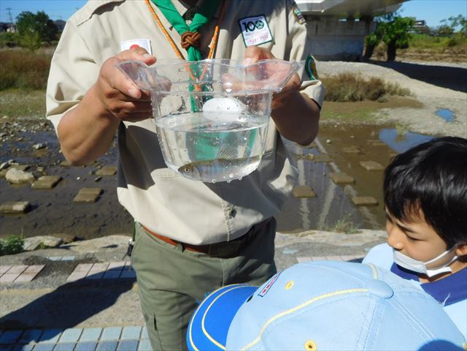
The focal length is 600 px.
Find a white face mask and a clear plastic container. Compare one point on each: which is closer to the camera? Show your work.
White face mask: pixel (429, 265), depth ≈ 106.4 cm
Clear plastic container: pixel (211, 113), depth ≈ 76.7 cm
Compare the depths: 76.7 < 106.4
Answer: clear plastic container
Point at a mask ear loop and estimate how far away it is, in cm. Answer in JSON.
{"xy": [441, 257], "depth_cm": 104.9}
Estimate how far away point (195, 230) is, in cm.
99.0
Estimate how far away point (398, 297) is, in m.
0.787
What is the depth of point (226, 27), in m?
0.986
